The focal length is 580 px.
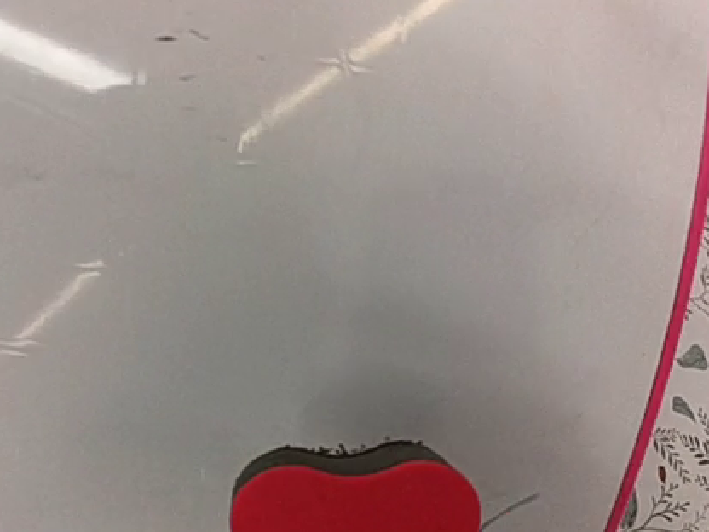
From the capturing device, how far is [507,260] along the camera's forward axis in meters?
0.144

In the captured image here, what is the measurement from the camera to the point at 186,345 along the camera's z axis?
12.9 centimetres

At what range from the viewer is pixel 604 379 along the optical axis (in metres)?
0.166

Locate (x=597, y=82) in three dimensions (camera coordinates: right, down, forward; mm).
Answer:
(62, -47, 135)

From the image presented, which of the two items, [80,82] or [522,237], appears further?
[522,237]

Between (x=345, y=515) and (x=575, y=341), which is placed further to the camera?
(x=575, y=341)

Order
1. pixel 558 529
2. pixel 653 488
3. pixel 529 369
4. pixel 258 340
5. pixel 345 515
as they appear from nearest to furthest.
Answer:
pixel 345 515 < pixel 258 340 < pixel 529 369 < pixel 558 529 < pixel 653 488

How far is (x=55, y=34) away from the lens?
101mm

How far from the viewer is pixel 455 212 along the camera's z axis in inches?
5.35

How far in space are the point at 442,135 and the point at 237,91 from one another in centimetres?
4.7

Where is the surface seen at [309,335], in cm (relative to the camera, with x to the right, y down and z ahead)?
(-1.1, 1.6, 13.6)

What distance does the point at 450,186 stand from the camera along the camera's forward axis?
0.134 metres

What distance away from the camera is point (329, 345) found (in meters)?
0.139

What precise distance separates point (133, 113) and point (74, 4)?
1.05 inches

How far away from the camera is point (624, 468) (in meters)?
0.183

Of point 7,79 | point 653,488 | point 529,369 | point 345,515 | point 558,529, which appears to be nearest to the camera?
point 345,515

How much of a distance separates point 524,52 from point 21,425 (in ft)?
0.498

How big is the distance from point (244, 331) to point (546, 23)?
103 millimetres

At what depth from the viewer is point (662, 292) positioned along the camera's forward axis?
162 mm

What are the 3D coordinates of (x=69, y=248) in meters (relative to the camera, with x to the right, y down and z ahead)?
(-0.062, -0.005, 0.115)

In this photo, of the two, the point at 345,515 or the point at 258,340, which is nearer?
the point at 345,515

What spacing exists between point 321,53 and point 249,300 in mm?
57

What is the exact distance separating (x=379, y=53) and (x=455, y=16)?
0.020 m
